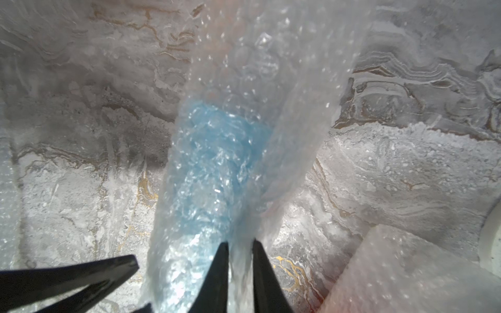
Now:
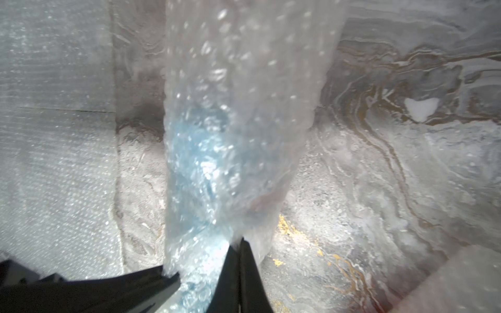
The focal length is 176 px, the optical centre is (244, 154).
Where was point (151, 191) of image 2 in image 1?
[73, 228]
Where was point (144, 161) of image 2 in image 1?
[59, 193]
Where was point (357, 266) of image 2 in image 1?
[297, 263]
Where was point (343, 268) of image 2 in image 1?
[287, 267]
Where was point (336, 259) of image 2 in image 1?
[280, 260]
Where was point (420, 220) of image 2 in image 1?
[340, 211]
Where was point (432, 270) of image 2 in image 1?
[353, 252]
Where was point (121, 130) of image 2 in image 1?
[22, 158]
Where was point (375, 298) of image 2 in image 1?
[315, 288]
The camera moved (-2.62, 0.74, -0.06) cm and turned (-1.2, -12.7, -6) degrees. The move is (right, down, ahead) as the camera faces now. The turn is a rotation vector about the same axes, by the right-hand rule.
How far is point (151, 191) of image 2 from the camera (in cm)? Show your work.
Same point in image 1: (73, 228)
Lens distortion: small, but non-square pixels can throw off triangulation
Depth by eye ≈ 23.6 cm
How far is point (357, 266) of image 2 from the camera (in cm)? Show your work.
Same point in image 1: (297, 263)
Lens distortion: small, but non-square pixels can throw off triangulation
Depth by eye ≈ 16.9 cm
